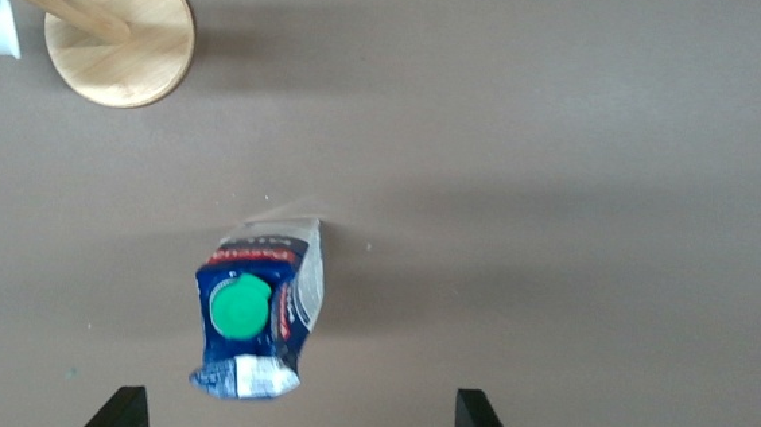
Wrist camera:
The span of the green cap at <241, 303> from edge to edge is 3.2 cm.
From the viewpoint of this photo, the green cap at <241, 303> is 28.7 cm away.
